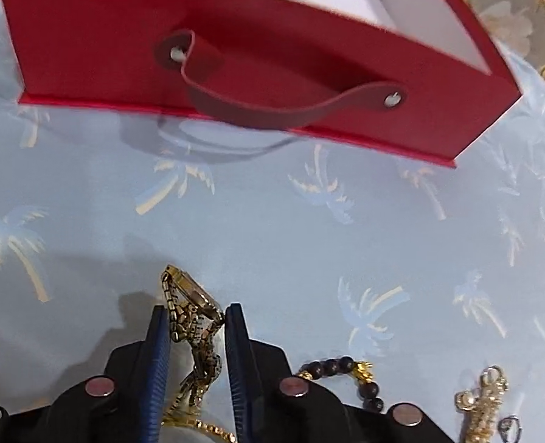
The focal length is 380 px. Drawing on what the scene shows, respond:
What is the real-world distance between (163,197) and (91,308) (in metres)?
0.07

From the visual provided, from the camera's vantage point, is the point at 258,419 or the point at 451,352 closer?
the point at 258,419

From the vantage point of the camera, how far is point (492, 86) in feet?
0.67

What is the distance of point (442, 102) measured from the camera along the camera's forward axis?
0.726 feet

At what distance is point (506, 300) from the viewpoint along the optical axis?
8.95 inches

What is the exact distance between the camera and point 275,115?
17.4 centimetres

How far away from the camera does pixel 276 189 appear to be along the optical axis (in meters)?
0.21

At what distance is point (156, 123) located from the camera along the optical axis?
0.683ft

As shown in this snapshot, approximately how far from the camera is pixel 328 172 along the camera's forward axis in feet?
0.76

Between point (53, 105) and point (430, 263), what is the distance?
25.1cm

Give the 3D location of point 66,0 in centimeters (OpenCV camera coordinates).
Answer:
(-9.3, -10.7, 13.6)

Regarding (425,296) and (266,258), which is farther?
(425,296)

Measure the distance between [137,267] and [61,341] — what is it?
47mm

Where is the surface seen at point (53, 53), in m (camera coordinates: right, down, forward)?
(-0.115, -0.093, 0.164)

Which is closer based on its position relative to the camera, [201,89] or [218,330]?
[218,330]

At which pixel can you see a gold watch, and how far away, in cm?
[190,310], 12.9 cm

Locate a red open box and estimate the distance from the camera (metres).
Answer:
[245, 67], 0.191 metres

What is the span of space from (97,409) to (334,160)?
0.677 ft

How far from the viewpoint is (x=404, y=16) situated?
0.34m
